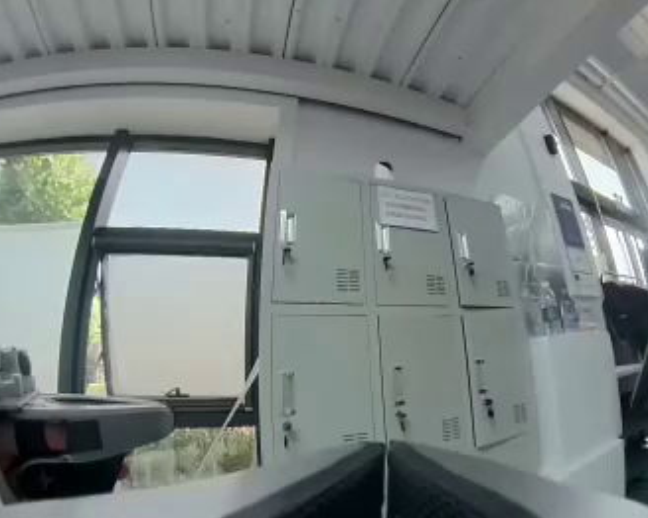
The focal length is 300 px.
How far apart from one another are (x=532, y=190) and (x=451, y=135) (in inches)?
30.56

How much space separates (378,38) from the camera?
4.924 ft

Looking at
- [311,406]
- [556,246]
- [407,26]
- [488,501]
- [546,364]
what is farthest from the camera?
[407,26]

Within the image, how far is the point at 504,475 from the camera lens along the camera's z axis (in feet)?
0.203

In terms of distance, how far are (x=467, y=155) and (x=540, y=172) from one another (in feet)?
2.610

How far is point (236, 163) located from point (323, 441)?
164.1cm

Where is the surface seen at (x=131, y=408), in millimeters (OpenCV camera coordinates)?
(-131, 93, 171)

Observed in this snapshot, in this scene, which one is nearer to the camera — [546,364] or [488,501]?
[488,501]

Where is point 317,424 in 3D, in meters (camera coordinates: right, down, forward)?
(-0.028, 0.407, 0.678)

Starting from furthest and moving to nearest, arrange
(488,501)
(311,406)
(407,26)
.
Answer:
(407,26)
(311,406)
(488,501)

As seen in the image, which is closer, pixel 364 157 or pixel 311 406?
pixel 311 406

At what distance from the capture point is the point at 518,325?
0.906 metres

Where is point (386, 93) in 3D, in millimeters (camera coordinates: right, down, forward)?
(352, -1035, 1735)

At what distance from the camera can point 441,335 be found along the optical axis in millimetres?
834

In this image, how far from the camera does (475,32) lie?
137.8cm

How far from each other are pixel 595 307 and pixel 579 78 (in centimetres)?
400.5

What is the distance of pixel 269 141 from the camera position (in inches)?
73.37

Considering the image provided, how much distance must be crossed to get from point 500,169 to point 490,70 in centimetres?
70.2

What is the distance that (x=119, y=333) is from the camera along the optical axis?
4.493ft

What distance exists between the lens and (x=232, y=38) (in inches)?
59.78

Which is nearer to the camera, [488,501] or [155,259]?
[488,501]

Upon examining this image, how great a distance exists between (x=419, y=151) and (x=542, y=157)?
135.8 cm

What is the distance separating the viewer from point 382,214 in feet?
3.147
